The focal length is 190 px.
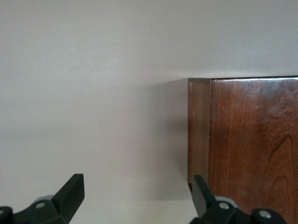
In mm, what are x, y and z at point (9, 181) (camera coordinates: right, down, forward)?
(-474, 235, 621)

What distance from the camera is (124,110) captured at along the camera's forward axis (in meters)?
0.576

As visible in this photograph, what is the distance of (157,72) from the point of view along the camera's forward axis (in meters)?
0.555

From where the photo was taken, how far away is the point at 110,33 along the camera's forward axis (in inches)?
21.19

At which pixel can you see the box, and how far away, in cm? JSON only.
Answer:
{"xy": [253, 141], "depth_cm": 36.5}

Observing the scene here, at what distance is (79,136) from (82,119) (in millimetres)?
58

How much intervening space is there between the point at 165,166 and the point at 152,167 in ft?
0.150

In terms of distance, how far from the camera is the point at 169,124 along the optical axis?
0.581 meters

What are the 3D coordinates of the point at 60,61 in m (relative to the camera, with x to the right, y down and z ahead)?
(-0.266, -0.151, 0.553)

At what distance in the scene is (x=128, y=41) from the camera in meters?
0.541

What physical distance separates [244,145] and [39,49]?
60.4 cm

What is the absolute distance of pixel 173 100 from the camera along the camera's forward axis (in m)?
0.569

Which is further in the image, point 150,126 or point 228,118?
point 150,126

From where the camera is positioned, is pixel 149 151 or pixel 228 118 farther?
pixel 149 151

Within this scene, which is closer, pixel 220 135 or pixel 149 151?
pixel 220 135

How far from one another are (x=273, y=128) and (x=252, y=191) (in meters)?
0.142

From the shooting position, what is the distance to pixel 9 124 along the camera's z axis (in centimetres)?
58.8

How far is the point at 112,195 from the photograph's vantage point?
0.625 m
